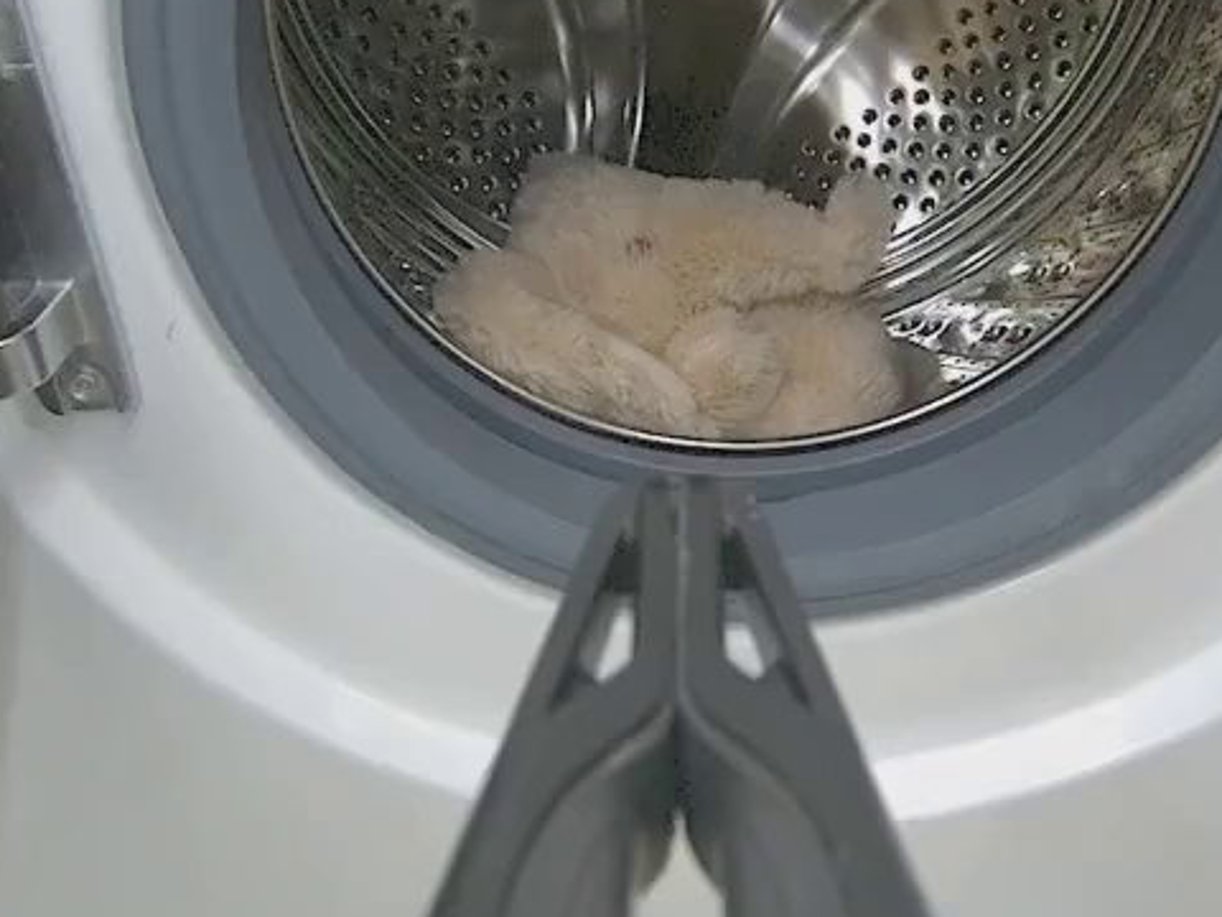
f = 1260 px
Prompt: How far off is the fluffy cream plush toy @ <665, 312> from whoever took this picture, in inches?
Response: About 20.2 in.

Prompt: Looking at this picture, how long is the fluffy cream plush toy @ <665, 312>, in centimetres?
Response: About 19.2 cm.

